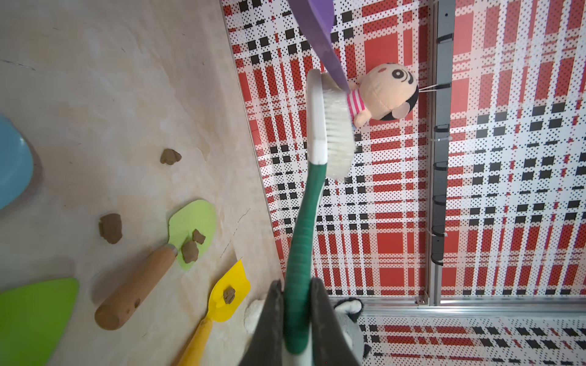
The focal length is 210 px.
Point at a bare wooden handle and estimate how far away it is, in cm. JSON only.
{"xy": [114, 311], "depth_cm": 15.7}
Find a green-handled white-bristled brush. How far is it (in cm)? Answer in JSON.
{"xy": [330, 134], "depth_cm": 12.7}
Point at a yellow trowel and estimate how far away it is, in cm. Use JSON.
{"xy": [226, 299], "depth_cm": 33.7}
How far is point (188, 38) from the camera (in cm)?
33.2
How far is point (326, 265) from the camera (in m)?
0.683
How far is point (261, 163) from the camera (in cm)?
62.4
